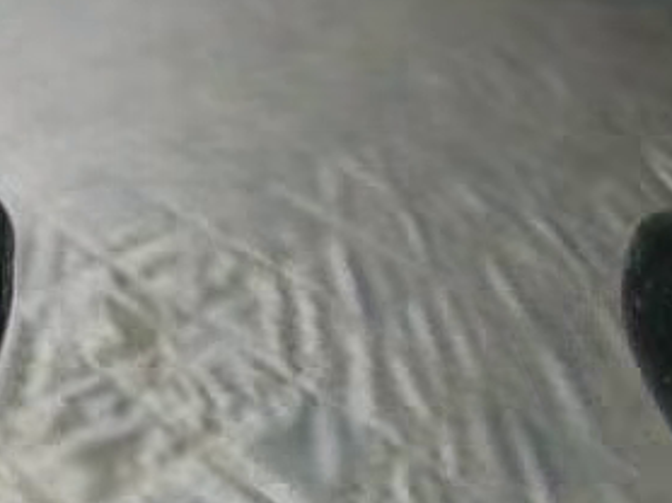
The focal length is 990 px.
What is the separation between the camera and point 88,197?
82.9 cm

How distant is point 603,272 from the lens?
0.878m

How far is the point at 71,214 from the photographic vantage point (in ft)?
2.639

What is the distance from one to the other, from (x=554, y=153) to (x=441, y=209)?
20.3 centimetres

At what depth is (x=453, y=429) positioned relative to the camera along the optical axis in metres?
0.678

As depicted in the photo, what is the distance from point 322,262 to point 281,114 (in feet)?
0.858

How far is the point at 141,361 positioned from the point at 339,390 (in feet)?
0.450

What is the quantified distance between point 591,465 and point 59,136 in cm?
54.1

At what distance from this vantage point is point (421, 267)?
2.733ft

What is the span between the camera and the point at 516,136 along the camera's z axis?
1070mm

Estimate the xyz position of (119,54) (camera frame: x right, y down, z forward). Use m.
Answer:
(-0.241, -0.219, 1.070)

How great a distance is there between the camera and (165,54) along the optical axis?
42.94 inches

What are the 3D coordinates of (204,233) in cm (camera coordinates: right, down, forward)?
(-11.0, -1.6, 81.6)

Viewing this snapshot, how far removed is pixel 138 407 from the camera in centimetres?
64.0

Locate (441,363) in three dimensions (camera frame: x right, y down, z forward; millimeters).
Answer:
(75, 80, 731)

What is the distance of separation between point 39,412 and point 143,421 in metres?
0.065

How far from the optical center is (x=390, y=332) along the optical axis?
0.750m

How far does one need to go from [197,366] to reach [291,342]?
7.6 centimetres
